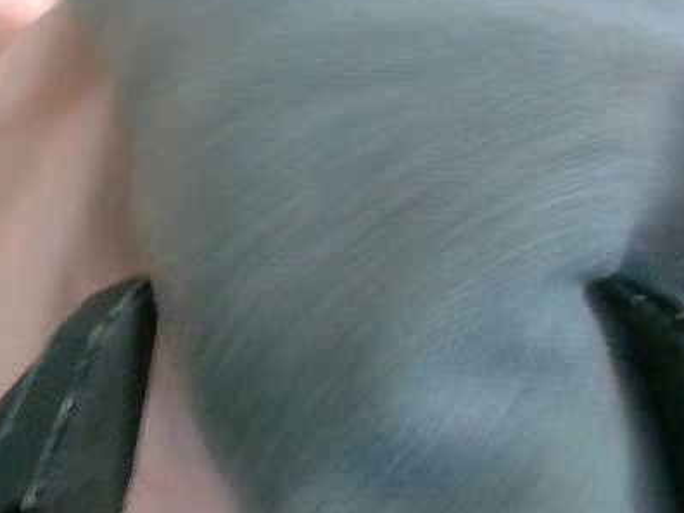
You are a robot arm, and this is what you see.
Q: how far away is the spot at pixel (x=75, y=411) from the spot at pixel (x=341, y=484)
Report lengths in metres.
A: 0.031 m
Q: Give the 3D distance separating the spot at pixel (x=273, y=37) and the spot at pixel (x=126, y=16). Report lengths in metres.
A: 0.038 m
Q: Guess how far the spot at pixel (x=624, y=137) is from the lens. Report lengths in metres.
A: 0.091 m
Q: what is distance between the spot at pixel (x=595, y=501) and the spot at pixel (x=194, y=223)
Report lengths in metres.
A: 0.062 m
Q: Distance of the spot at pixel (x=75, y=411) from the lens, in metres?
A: 0.077 m
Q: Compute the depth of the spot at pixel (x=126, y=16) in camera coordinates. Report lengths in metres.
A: 0.121 m
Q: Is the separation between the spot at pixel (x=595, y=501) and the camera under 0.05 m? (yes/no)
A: no
